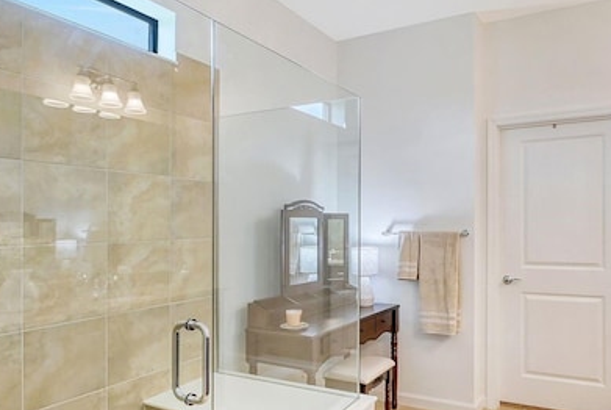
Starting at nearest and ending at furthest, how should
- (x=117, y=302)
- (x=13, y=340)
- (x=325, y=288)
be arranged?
(x=13, y=340)
(x=117, y=302)
(x=325, y=288)

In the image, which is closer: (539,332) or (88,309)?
(88,309)

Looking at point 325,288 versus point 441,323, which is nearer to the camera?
point 325,288

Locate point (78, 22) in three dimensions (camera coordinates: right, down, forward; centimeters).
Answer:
(-86, -71, 196)

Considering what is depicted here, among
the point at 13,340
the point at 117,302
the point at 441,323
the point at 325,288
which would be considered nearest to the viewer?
the point at 13,340

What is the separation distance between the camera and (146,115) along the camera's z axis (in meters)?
2.15

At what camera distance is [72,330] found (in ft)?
6.18

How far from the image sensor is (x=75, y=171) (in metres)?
1.92

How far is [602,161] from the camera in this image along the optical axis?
8.83ft

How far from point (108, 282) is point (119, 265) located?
0.08m

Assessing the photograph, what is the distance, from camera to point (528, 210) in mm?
2946

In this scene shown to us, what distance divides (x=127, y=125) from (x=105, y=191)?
30 cm

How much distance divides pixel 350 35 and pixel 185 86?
1.64m

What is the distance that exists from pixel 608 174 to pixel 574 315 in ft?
3.14

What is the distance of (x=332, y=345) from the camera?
2.42m

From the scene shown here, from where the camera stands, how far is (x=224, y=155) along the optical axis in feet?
7.17

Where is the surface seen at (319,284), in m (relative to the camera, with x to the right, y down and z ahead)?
(0.09, 0.43, 2.46)

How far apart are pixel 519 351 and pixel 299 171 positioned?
202 centimetres

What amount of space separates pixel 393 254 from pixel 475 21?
1.72m

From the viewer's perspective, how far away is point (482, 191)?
300 centimetres

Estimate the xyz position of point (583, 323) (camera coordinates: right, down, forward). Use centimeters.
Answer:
(184, 78, 272)

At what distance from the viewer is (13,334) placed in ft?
5.67

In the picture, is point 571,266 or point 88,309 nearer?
point 88,309
